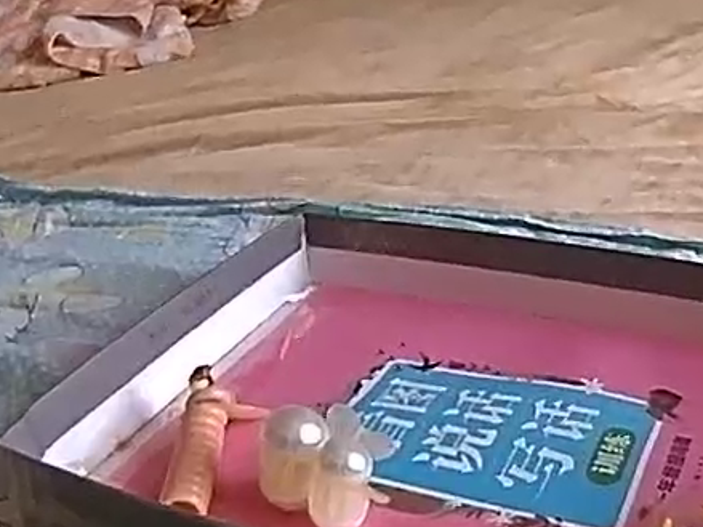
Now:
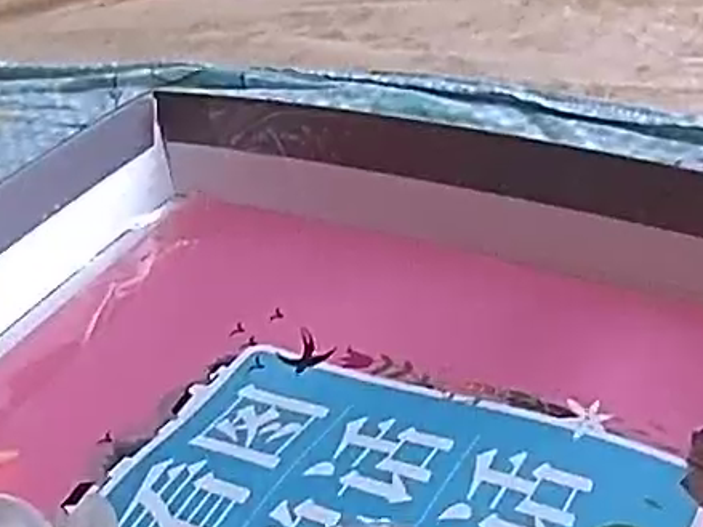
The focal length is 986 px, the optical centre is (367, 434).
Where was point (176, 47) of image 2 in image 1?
[276, 187]
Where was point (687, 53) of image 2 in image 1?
[635, 189]
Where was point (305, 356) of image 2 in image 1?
[425, 364]
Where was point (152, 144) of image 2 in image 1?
[300, 248]
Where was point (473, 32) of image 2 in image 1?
[486, 179]
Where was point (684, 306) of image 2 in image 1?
[641, 333]
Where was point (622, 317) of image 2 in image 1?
[605, 340]
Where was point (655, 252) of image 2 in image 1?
[622, 302]
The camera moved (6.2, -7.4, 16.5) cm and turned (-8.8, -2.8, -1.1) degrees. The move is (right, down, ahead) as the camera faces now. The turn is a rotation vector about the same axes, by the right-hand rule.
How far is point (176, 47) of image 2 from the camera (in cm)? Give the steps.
Same point in image 1: (276, 187)
Lens distortion: too large to triangulate
Depth ≈ 42.8 cm
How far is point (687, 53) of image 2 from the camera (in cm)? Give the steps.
Same point in image 1: (635, 189)
Lens distortion: too large to triangulate
Depth ≈ 38.2 cm
